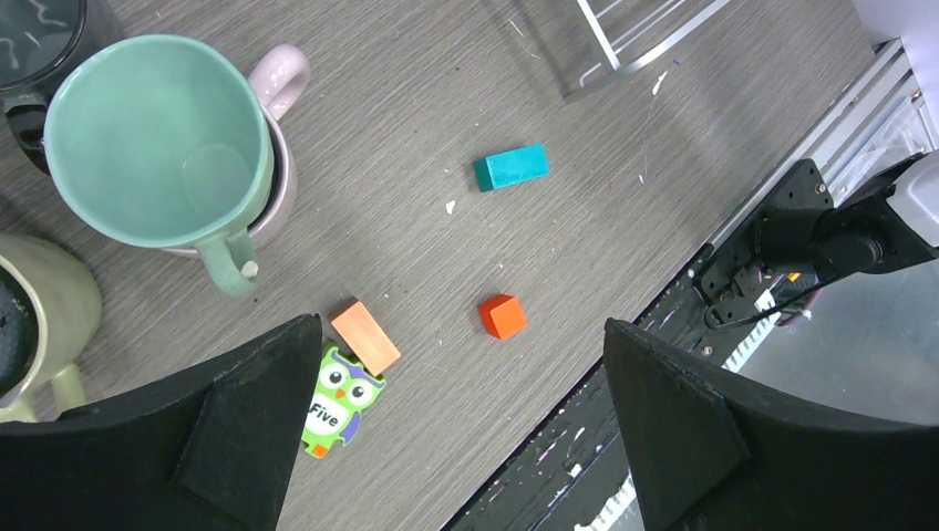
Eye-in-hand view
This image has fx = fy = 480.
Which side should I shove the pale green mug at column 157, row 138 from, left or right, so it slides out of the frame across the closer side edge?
Right
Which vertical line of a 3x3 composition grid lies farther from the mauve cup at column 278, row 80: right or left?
Right
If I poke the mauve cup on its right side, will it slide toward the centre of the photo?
No
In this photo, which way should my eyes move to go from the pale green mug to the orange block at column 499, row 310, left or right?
Right
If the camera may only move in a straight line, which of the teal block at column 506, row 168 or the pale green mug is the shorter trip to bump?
The pale green mug
